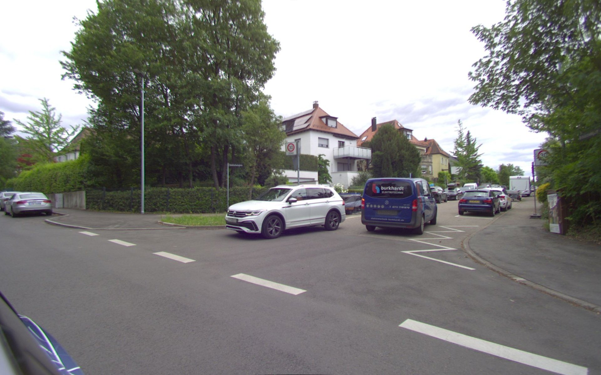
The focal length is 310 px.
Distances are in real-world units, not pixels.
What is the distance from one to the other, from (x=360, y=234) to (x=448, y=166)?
229 feet

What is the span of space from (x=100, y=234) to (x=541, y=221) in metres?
17.7

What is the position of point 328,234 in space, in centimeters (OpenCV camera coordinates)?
(110, 158, 1064)

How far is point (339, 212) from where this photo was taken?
38.1 feet

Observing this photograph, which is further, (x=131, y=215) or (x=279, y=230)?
(x=131, y=215)

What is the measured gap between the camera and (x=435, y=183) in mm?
52788

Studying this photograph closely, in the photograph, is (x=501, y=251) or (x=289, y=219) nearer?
(x=501, y=251)

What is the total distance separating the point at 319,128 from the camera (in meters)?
39.7

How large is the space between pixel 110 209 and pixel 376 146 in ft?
108

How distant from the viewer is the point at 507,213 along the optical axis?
720 inches

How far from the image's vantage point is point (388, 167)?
4010cm

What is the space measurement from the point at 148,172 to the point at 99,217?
5.95 m

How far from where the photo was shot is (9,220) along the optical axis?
16.9m

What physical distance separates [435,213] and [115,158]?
18.5 meters

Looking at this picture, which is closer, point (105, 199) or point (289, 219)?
point (289, 219)

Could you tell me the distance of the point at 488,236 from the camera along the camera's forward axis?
384 inches

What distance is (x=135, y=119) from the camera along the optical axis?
66.9ft

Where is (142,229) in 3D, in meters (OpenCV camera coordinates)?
(-5.77, 1.57, 11.75)

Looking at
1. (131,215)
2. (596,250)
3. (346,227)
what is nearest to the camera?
(596,250)

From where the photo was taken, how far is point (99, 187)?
22150 mm

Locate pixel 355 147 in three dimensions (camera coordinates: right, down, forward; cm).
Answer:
(835, -541, 4405)

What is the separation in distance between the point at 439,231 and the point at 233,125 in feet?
49.2

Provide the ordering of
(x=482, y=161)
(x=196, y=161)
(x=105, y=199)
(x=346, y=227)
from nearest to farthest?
(x=346, y=227) < (x=105, y=199) < (x=196, y=161) < (x=482, y=161)
